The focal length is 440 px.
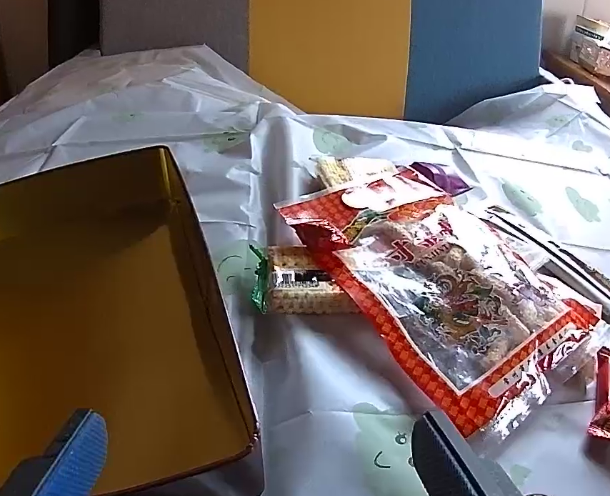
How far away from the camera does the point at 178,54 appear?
2.714ft

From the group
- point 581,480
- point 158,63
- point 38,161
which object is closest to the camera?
point 581,480

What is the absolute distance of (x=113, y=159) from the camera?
0.330 meters

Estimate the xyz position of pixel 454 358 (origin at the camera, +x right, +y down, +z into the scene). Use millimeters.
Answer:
(86, 60, 233)

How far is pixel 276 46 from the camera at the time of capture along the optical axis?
0.955 m

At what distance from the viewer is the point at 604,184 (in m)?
0.493

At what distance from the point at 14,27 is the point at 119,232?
1.323 metres

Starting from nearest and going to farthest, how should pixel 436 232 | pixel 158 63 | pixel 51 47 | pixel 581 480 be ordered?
pixel 581 480
pixel 436 232
pixel 158 63
pixel 51 47

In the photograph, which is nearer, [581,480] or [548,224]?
[581,480]

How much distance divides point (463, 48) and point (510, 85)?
160mm

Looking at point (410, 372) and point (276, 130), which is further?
point (276, 130)

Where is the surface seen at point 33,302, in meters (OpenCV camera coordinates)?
(-0.190, 0.035, 0.266)

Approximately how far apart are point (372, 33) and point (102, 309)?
3.027ft

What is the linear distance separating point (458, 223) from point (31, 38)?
145.3cm

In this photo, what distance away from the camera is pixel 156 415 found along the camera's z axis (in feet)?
0.689

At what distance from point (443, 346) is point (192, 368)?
144 millimetres

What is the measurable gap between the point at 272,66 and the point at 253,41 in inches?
2.94

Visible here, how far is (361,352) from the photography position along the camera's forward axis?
0.819 ft

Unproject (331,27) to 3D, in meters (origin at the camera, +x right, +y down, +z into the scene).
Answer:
(0.073, -0.515, 0.937)

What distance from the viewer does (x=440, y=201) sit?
33.3cm

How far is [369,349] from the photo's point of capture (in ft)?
0.825

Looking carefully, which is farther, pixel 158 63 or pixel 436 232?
pixel 158 63

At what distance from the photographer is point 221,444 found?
200 mm
